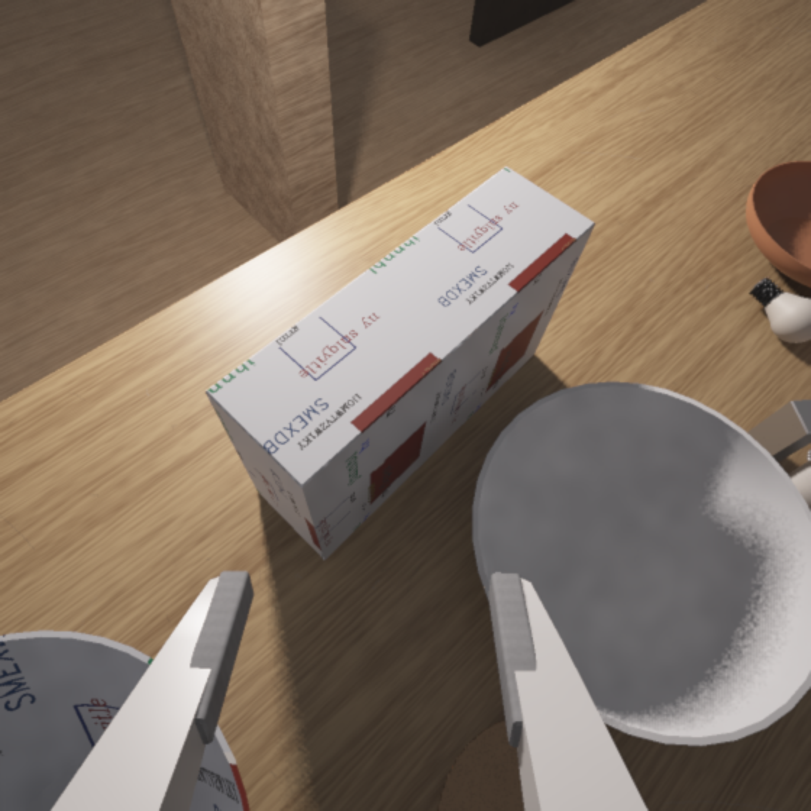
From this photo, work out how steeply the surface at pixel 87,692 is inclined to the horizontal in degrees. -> 64
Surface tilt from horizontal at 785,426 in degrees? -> 90
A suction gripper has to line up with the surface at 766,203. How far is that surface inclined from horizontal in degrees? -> 35
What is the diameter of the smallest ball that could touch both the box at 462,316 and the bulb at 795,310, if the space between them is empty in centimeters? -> 17.0
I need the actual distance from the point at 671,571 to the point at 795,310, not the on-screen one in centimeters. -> 20.9
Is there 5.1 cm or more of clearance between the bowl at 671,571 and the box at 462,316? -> No.
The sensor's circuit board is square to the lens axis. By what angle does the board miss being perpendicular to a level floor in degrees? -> 62
